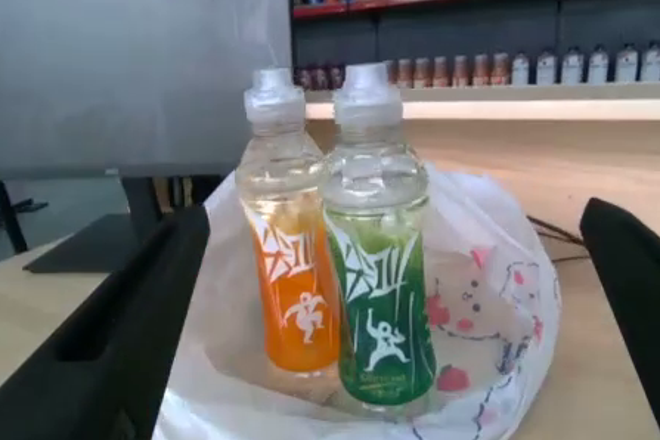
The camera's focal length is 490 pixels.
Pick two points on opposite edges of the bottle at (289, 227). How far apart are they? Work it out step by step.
Actual span: about 21.7 cm
Opposite edges: (261, 72), (316, 372)
Apparent span = sqrt((316 - 261)^2 + (372 - 72)^2) = 305 px
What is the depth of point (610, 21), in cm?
168.3
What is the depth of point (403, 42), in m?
1.973
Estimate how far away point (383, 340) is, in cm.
30.7
